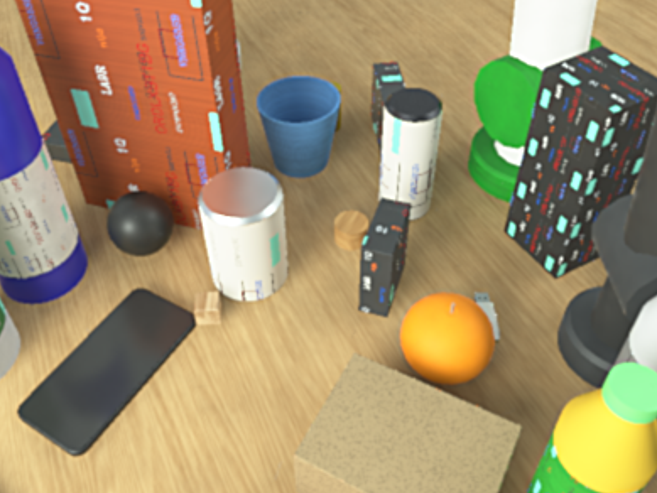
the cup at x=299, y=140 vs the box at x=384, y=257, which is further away The cup.
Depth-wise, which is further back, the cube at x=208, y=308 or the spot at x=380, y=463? The cube at x=208, y=308.
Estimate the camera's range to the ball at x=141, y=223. About 64.6 centimetres.
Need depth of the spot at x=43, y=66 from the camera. About 61.4 centimetres.
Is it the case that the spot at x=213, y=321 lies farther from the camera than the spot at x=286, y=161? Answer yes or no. No.
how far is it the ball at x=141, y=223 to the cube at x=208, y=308 About 10.8 centimetres.
